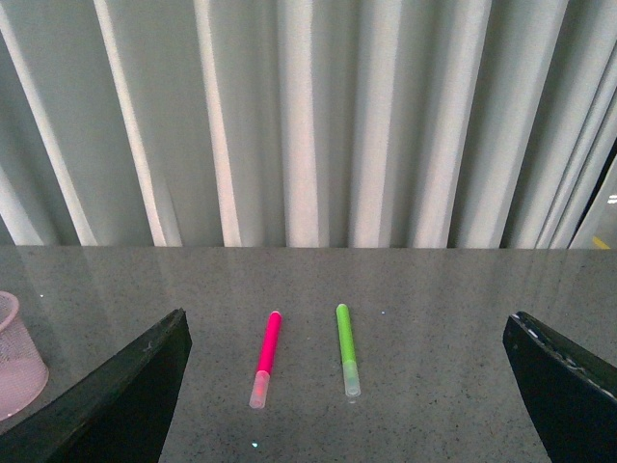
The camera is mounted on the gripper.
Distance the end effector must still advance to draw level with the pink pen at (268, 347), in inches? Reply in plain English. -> Projected onto the approach axis, the distance from the fingertips to the pink pen at (268, 347) comes to 9.6 in.
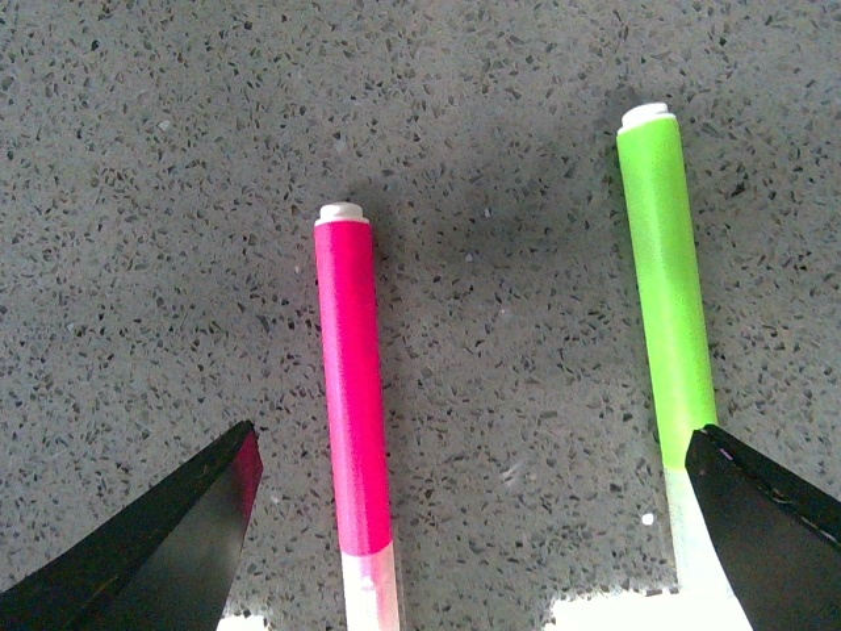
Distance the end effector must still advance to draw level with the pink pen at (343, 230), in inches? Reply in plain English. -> Projected onto the approach axis, the distance from the fingertips to the pink pen at (343, 230) comes to 2.2 in.
